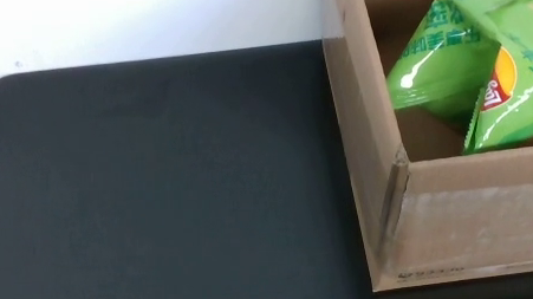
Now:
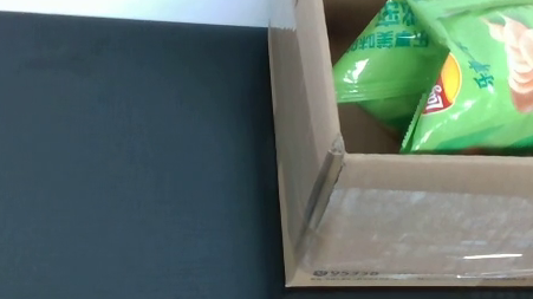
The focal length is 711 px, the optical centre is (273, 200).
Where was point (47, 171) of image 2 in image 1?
[135, 212]
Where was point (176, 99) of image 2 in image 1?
[243, 125]
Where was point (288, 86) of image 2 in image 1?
[348, 98]
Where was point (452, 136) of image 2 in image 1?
[515, 128]
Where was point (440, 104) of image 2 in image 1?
[498, 99]
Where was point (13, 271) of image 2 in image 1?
out of view
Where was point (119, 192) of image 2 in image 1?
[203, 221]
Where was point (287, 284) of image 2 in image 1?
[374, 289]
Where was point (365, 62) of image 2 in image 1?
[419, 65]
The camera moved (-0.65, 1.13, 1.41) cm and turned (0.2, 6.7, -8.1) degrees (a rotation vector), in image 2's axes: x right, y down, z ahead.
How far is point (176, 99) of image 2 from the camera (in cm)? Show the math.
Same point in image 1: (243, 125)
Lens distortion: small
With the camera's turn undone = (243, 125) rotated by (-0.2, -6.7, 8.1) degrees = (170, 117)
Parallax in y = 117 - 99 = 18 px
Pixels from centre = 117 - 200 = -83 px
Depth = (focal length · move down - pixels from centre · move ahead) / parallax = (711 · 1.13 - (-83) · 1.41) / 18 = (803.43 - (-117.03)) / 18 = 920.46 / 18 = 51.1 cm
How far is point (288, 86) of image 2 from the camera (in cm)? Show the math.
Same point in image 1: (348, 98)
Lens distortion: small
With the camera's turn undone = (348, 98) rotated by (-0.2, -6.7, 8.1) degrees = (278, 107)
Parallax in y = 107 - 86 = 21 px
Pixels from centre = 107 - 200 = -93 px
Depth = (focal length · move down - pixels from centre · move ahead) / parallax = (711 · 1.13 - (-93) · 1.41) / 21 = (803.43 - (-131.13)) / 21 = 934.56 / 21 = 44.5 cm
